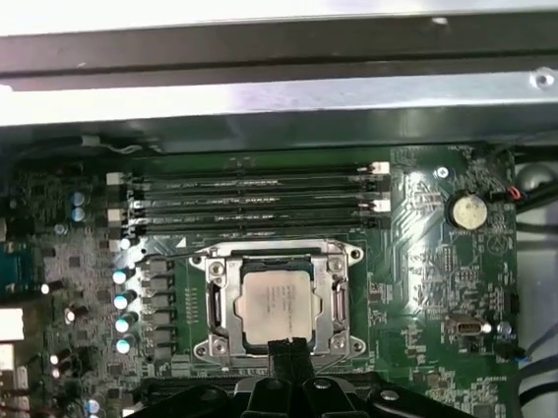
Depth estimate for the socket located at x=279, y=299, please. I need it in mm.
Around 225 millimetres.
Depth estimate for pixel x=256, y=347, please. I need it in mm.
Around 228 millimetres.
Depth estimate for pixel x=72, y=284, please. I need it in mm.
Around 231 millimetres.
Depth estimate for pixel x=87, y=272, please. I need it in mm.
Around 231 millimetres.
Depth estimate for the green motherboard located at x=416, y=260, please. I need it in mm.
Around 234 millimetres.
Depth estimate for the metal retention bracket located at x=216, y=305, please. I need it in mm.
Around 229 millimetres.
